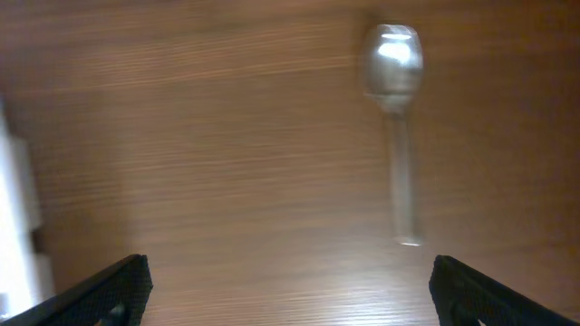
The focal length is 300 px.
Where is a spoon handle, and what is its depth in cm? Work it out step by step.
Location: (408, 238)
Opposite edges: (394, 115), (409, 244)
Size in pixels = √((409 - 394)² + (244 - 115)²) = 130 px
Real size ≈ 12.1 cm
Depth = focal length × real size / size in pixels = 300 × 12.1 / 130 = 27.9 cm
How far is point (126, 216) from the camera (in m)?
0.262
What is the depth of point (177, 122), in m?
0.257
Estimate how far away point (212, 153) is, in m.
0.260
